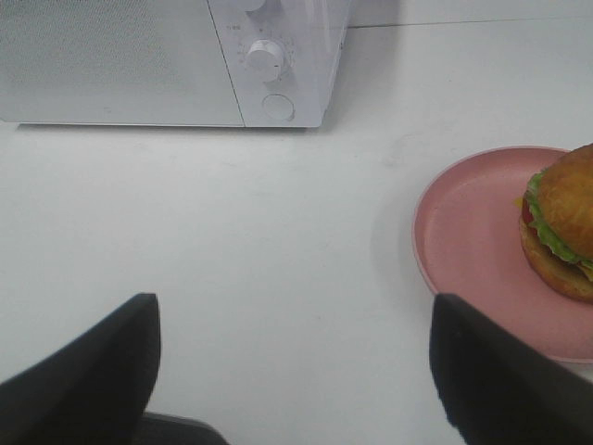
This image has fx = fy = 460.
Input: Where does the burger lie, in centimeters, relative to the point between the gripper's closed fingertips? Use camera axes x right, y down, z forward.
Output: 18.4, -2.4, 20.9
